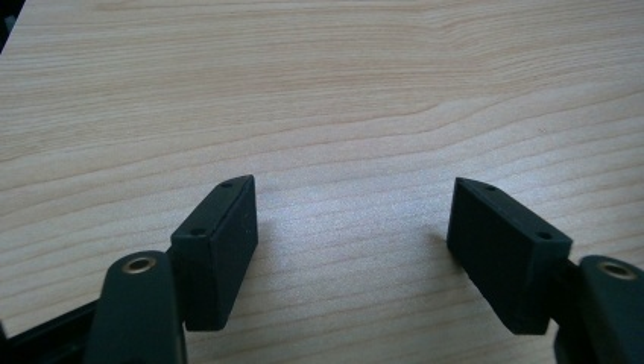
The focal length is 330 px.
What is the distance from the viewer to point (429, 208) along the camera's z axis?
0.116 m

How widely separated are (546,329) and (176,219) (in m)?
0.108

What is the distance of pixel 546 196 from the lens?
0.119 meters

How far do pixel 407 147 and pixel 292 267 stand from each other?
63 millimetres

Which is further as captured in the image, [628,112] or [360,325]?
[628,112]

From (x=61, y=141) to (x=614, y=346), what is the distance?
6.72 inches

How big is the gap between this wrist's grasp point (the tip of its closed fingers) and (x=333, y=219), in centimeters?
0.8

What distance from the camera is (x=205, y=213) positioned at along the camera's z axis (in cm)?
7.3

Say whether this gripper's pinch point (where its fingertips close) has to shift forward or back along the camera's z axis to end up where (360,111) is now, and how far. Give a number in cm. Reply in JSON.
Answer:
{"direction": "forward", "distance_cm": 2.4}

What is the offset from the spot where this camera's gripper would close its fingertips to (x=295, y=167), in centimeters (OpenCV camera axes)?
(-2.0, -1.3, 1.0)

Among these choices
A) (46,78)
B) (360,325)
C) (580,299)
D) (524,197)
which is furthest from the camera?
(46,78)

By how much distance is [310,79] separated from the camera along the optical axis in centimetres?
14.6

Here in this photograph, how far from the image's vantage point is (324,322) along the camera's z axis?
97mm

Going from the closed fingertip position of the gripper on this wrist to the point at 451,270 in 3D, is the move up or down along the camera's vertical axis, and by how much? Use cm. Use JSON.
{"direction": "down", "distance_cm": 2.1}

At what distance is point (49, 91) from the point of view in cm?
14.1

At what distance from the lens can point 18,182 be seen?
0.392ft

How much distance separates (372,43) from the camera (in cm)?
15.8

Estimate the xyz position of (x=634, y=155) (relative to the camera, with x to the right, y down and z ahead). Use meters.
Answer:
(0.122, -0.010, 0.128)

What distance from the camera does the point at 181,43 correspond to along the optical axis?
0.157m

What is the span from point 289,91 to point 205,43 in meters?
0.052

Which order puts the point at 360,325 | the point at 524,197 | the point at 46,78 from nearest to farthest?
the point at 360,325
the point at 524,197
the point at 46,78

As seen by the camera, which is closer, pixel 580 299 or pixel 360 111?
pixel 580 299

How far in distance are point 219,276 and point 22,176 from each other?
0.349 ft

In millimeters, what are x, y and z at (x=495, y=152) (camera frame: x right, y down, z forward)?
(68, -12, 128)

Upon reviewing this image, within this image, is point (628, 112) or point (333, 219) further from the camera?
point (628, 112)

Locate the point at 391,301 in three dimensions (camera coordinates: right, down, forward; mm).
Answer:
(21, 36, 100)

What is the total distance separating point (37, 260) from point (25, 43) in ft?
0.380
